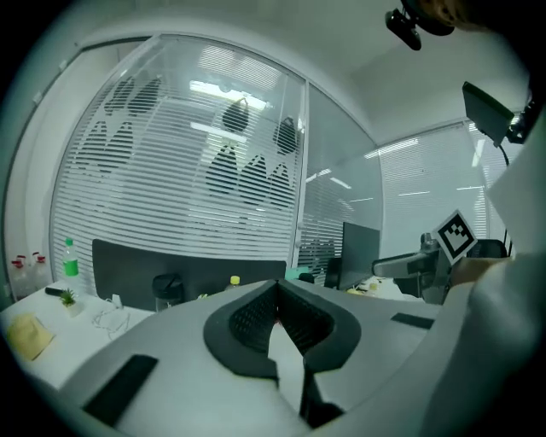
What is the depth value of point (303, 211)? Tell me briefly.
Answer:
The camera is 64.2 cm from point (303, 211).
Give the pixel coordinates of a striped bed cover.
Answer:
I'd need a view that shows the striped bed cover, and this one doesn't.
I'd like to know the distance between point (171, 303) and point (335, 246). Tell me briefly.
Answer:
Just about 89.8 cm.
